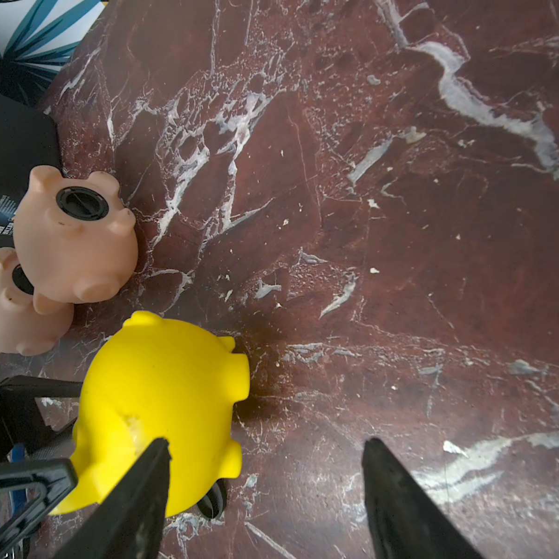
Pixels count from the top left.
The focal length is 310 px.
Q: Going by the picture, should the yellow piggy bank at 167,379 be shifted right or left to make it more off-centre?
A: Left.
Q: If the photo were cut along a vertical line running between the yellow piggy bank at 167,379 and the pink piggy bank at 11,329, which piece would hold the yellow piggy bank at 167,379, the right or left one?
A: Right.
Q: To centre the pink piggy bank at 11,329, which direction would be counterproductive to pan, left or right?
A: Right.
